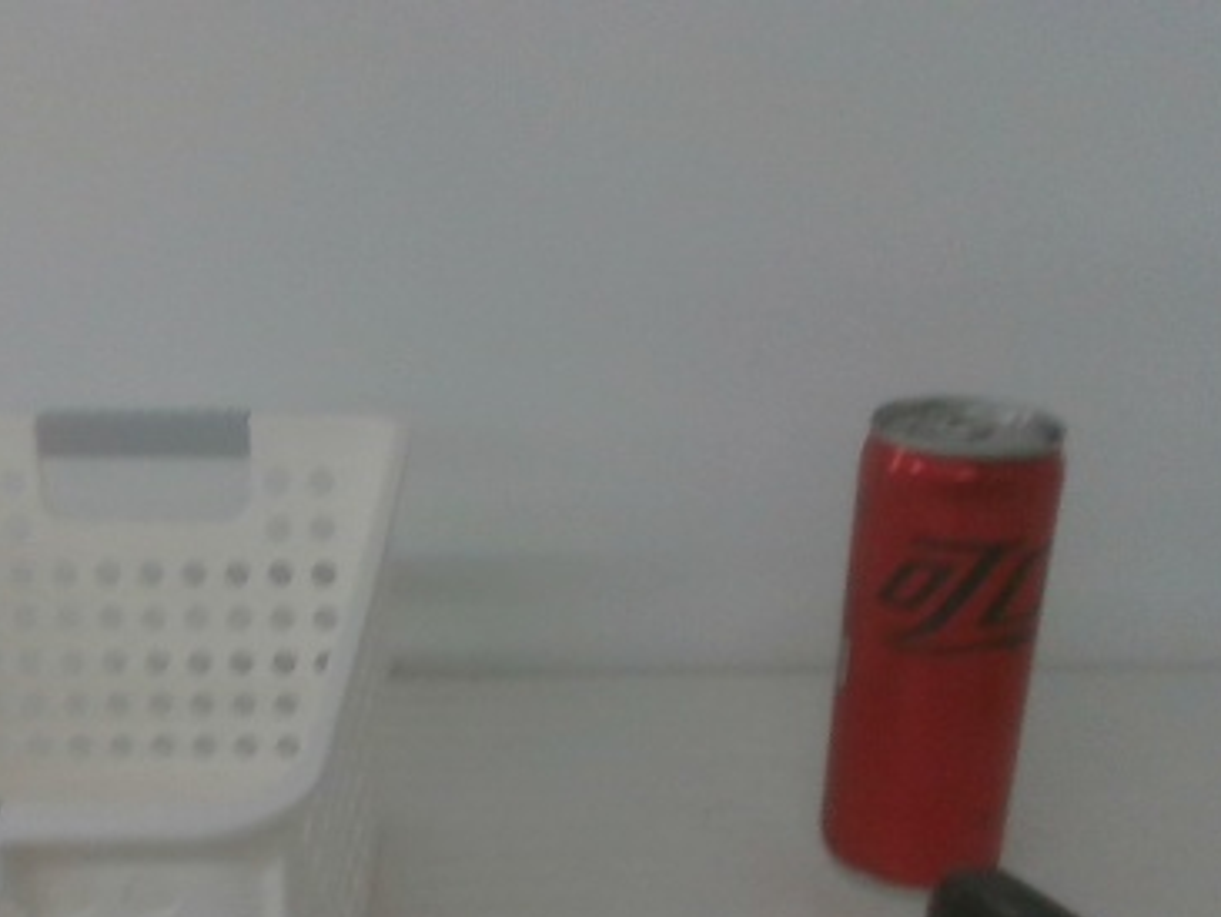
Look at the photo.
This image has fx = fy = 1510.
**Question:** If the gripper were lined up over the cola can at column 948, row 644 but meant to reach the dustbin at column 11, row 671, which way should it shift in the image, left or right?
**Answer:** left

**Question:** Passing an item from the spot of the cola can at column 948, row 644 to the spot of the dustbin at column 11, row 671, which image direction does it move: right or left?
**Answer:** left

